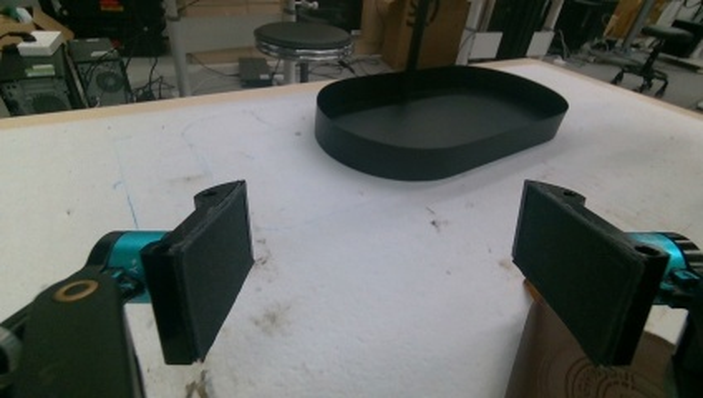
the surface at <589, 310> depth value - 75mm.
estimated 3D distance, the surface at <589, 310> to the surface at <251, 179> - 232mm.
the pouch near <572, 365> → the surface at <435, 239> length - 98mm.
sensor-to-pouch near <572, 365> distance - 167mm.
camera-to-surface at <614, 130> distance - 422mm.
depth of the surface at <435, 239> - 234mm.
